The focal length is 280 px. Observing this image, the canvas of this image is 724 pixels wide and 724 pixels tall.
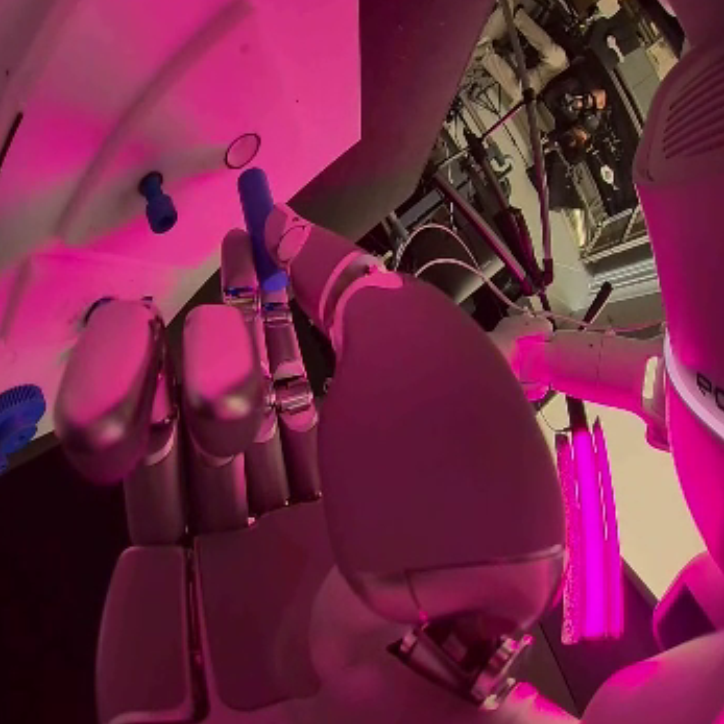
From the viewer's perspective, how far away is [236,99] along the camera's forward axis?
94mm

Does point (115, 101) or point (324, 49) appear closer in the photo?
point (115, 101)

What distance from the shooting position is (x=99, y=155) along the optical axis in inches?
2.45

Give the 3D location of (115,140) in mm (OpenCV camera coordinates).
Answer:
(-88, -63, 64)

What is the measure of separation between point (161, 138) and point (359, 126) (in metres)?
0.167

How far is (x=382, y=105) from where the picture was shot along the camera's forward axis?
0.639 feet

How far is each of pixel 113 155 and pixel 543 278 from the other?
0.782 m

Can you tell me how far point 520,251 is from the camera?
62.3 centimetres

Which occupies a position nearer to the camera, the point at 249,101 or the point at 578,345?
the point at 249,101

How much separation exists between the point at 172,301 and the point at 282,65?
184mm

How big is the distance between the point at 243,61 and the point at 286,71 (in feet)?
0.094

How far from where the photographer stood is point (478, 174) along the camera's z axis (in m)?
0.689

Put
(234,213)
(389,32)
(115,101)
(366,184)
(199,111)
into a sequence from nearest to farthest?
(115,101)
(199,111)
(389,32)
(234,213)
(366,184)

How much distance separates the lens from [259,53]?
0.271 ft

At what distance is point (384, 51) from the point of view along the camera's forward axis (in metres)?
0.136

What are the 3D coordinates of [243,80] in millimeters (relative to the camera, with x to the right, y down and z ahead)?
(-49, -95, 88)

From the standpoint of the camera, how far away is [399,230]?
127.2 cm

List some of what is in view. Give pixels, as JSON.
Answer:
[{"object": "peg", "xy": [259, 224]}]
